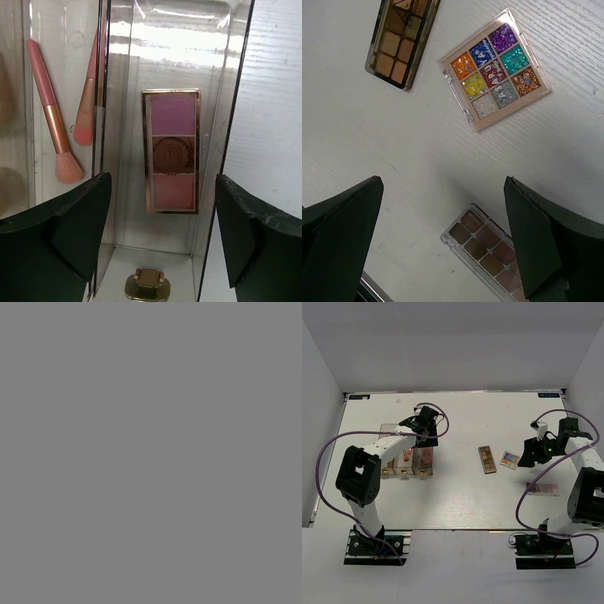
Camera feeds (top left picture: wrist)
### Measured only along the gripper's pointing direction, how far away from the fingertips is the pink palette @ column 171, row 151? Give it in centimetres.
5.1

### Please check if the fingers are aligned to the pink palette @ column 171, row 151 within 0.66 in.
no

